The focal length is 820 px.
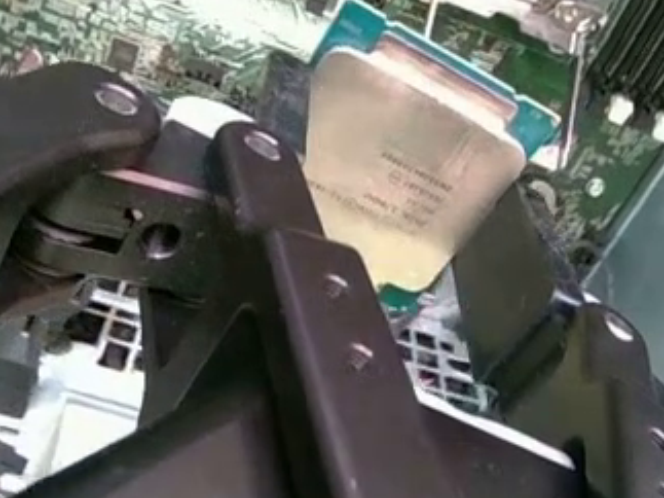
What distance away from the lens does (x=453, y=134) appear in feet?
0.466

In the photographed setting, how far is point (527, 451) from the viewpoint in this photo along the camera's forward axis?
0.091 meters

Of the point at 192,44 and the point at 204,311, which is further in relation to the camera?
the point at 192,44

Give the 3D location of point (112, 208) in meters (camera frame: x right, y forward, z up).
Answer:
(-0.027, 0.099, 0.005)

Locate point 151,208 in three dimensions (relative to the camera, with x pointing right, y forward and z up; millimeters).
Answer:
(-22, 100, 5)

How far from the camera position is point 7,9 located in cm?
31.1

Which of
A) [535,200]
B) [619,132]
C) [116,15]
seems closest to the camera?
[535,200]

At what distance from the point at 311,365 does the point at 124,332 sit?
0.273 m

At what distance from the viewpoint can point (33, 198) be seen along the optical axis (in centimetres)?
8.8

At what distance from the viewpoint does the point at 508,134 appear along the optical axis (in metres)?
0.144

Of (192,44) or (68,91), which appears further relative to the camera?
(192,44)

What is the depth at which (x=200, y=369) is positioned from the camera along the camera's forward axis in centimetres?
9.1

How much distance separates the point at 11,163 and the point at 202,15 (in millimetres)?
243

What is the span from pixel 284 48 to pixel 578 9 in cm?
11.3

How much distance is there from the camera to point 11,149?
0.279 feet

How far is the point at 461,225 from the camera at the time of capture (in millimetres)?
153

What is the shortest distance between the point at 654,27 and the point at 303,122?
230 mm

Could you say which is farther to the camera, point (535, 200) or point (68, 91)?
point (535, 200)

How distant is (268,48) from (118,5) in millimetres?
59

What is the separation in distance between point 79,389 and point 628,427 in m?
0.259

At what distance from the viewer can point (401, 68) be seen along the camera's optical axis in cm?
13.8

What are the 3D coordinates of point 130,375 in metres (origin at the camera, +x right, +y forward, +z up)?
(-0.078, 0.316, -0.049)

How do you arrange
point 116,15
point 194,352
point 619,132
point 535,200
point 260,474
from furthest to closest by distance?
point 619,132 → point 116,15 → point 535,200 → point 194,352 → point 260,474
